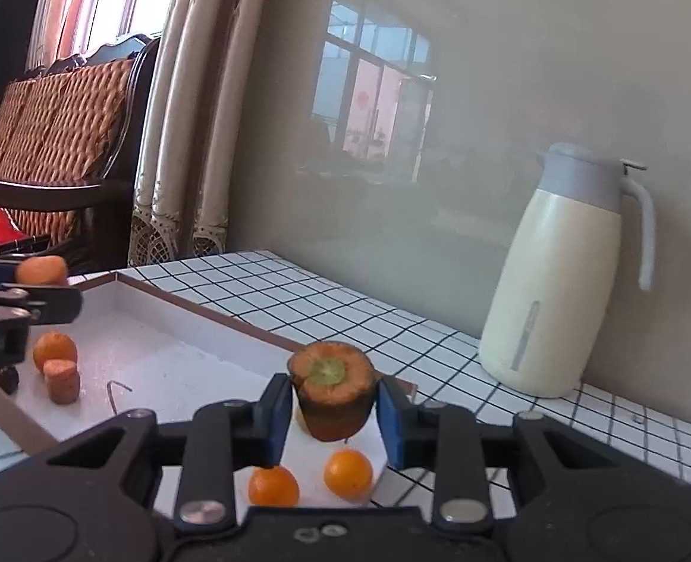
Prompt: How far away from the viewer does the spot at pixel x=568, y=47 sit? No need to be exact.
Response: approx. 47 centimeters

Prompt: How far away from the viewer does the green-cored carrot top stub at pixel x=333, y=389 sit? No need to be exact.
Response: approx. 14 centimeters

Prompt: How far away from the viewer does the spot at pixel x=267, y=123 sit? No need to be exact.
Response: approx. 77 centimeters

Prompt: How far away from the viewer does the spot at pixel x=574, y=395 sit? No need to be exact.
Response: approx. 46 centimeters

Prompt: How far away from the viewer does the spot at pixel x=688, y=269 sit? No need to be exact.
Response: approx. 42 centimeters

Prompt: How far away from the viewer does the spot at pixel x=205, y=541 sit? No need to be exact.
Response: approx. 5 centimeters

